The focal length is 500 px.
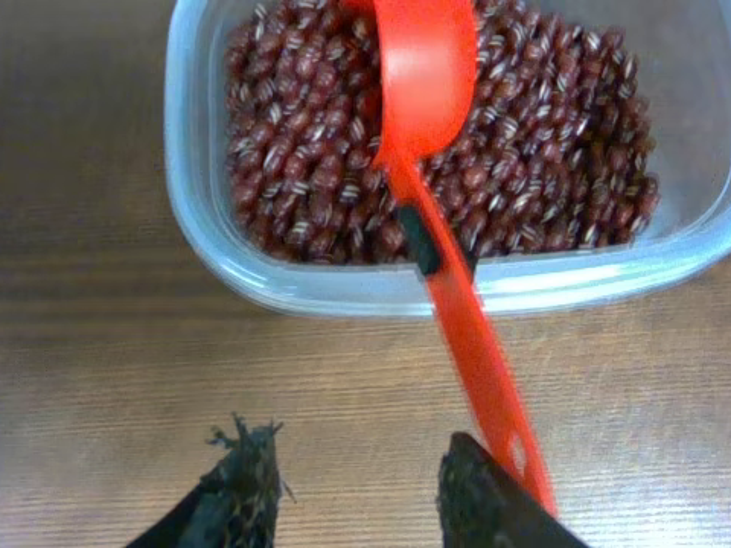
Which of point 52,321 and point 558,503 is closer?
point 558,503

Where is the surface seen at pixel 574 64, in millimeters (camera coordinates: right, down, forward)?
(71, -71, 166)

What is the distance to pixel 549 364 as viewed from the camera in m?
0.186

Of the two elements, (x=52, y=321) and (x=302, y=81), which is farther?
(x=52, y=321)

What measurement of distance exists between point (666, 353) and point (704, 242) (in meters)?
0.082

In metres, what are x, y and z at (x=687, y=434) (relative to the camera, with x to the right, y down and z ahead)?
(0.117, 0.058, 0.178)

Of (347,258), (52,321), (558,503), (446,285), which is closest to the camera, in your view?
(446,285)

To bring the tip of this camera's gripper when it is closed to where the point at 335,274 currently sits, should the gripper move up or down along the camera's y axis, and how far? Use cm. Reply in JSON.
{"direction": "up", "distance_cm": 3.4}

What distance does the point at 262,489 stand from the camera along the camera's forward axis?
0.083 meters

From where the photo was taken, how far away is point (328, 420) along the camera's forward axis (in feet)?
0.613

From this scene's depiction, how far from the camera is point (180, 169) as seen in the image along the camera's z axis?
12.9 centimetres

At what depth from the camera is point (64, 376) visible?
197 mm

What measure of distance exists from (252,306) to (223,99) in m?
0.082

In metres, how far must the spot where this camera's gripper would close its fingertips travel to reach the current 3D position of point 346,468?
0.096

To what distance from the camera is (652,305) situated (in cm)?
18.8

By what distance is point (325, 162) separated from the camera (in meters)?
0.143

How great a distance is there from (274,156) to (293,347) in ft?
0.266

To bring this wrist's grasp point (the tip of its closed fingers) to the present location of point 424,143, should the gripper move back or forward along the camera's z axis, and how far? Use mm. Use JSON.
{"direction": "forward", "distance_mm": 34}

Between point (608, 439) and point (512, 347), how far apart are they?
1.84 inches

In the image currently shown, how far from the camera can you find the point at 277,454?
186mm

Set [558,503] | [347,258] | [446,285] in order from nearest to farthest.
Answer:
[446,285], [347,258], [558,503]

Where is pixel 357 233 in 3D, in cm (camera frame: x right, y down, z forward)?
(-0.2, -1.2, 14.2)

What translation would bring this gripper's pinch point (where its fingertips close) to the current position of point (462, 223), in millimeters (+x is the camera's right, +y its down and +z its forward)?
(29, -50, 52)

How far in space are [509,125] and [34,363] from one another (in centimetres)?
20.3

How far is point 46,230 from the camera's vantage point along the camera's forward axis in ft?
0.689

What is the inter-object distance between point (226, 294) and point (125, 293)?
0.042m

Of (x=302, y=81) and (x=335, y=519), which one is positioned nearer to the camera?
(x=302, y=81)
